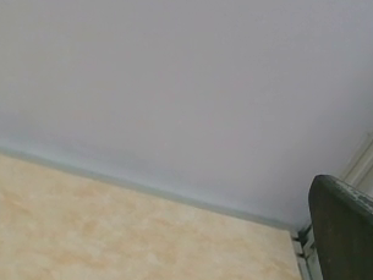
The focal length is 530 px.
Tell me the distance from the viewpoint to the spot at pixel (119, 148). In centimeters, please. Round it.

About 70 cm.

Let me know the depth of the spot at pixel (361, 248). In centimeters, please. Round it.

About 11 cm.

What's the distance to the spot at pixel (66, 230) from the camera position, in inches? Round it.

About 24 in.

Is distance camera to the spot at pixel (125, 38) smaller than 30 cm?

No.

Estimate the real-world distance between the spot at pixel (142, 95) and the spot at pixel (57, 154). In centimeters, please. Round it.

About 14 cm.

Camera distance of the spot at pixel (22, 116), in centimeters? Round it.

About 66 cm.

